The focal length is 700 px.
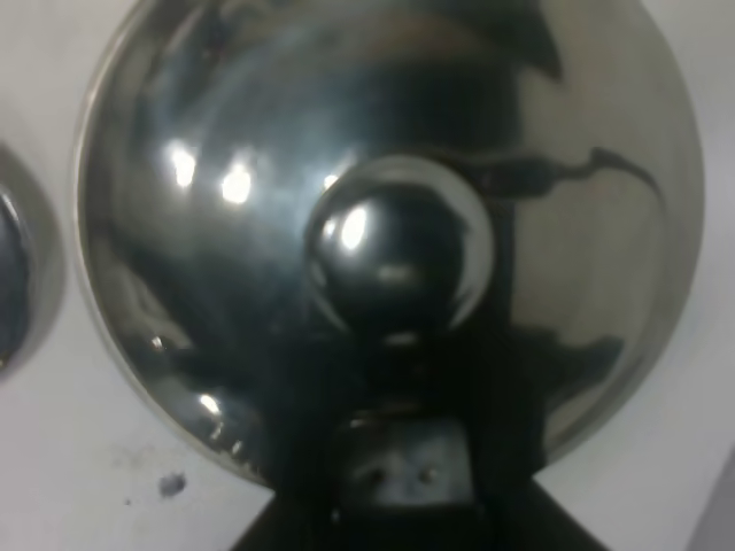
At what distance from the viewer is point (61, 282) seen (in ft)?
0.645

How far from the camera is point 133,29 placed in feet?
0.559

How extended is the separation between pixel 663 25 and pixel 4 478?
252 mm

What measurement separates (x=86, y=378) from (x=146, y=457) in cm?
3.7

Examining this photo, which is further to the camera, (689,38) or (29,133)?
(689,38)

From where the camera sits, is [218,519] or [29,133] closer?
[29,133]

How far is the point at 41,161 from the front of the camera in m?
0.183

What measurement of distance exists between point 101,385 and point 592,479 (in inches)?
8.52

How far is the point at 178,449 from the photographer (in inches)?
9.24

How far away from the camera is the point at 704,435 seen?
327 millimetres

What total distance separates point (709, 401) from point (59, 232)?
0.912ft

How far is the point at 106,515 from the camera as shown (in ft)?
0.777

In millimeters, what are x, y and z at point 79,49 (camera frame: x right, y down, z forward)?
(-72, -56, 175)

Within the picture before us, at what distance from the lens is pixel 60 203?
188 mm

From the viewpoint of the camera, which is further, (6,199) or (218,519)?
(218,519)

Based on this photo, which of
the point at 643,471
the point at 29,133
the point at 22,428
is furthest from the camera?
the point at 643,471

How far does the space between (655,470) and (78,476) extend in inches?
9.76

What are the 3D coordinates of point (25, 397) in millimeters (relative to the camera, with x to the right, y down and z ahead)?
(-101, 36, 208)

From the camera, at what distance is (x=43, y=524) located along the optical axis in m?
0.230

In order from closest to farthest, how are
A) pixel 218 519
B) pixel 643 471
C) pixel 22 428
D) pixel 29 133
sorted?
pixel 29 133, pixel 22 428, pixel 218 519, pixel 643 471

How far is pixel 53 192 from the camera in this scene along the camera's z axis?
0.186 metres

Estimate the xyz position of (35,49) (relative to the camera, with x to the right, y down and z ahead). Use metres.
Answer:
(-0.081, -0.055, 0.171)

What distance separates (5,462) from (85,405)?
0.097ft
